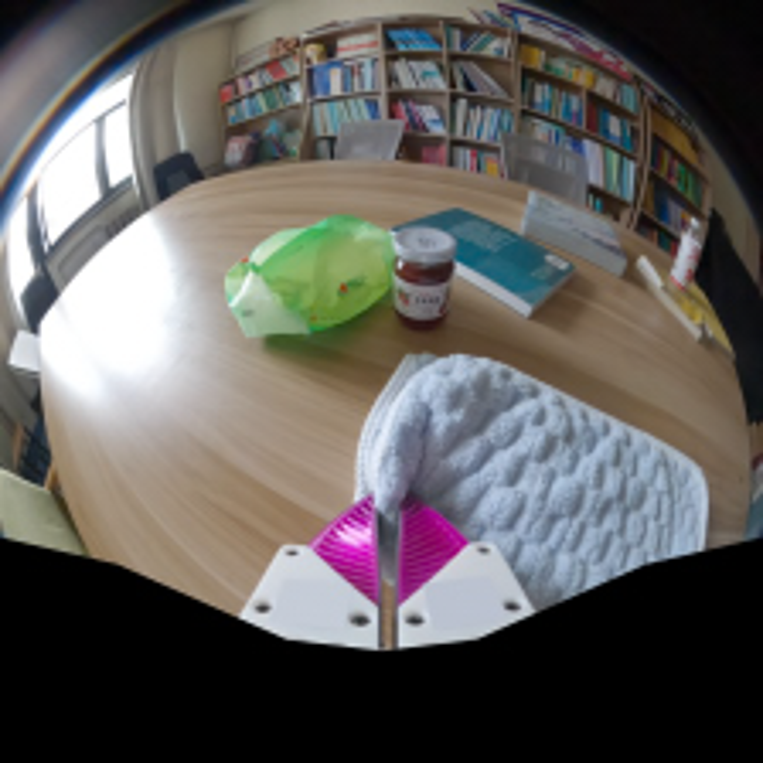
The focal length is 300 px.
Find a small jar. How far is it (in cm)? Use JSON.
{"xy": [424, 267], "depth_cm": 24.0}
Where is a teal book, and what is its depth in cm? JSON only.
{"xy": [512, 267], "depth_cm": 34.3}
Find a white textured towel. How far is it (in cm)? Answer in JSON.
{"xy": [573, 495], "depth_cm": 15.1}
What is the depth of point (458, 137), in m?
1.284
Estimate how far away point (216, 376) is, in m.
0.275
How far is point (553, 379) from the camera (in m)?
0.257
